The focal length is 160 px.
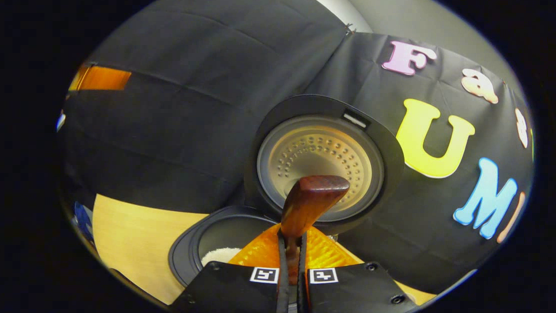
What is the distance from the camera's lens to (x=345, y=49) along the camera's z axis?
2.864 feet

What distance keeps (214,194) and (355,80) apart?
120.8cm

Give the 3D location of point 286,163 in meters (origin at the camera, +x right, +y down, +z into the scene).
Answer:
(0.014, 0.013, 0.272)

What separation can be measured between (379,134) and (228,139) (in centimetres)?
80.1

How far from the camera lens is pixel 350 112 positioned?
0.193m

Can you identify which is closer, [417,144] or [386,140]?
[386,140]

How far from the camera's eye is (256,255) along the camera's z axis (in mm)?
82

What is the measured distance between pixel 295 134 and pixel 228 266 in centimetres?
21.3

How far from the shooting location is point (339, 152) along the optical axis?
238 mm

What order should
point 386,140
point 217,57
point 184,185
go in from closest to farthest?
1. point 386,140
2. point 217,57
3. point 184,185

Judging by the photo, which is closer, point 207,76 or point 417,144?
point 417,144

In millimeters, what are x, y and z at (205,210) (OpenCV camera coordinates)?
(-499, 408, 942)

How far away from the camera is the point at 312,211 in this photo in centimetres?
8.2

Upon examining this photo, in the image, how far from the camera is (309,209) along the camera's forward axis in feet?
0.265

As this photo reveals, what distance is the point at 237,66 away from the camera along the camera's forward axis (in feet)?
2.338

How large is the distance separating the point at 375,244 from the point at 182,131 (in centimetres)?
113.1

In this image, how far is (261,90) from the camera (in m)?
0.851

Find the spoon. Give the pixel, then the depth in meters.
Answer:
[307, 203], 0.077 meters
